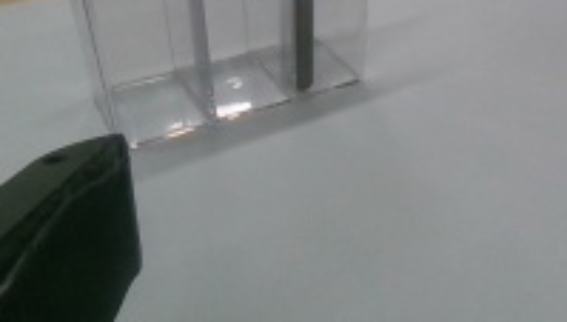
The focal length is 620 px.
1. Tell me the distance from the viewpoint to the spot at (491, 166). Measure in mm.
I'd say 263 millimeters.
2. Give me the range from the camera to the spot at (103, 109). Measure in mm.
Roughly 280 millimeters from the viewpoint.
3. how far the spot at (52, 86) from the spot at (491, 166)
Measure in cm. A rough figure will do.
About 22 centimeters apart.
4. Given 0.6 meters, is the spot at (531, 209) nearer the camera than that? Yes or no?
Yes.
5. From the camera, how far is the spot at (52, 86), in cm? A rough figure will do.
33 centimeters, roughly.
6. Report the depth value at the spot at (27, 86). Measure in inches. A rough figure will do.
13 inches, roughly.
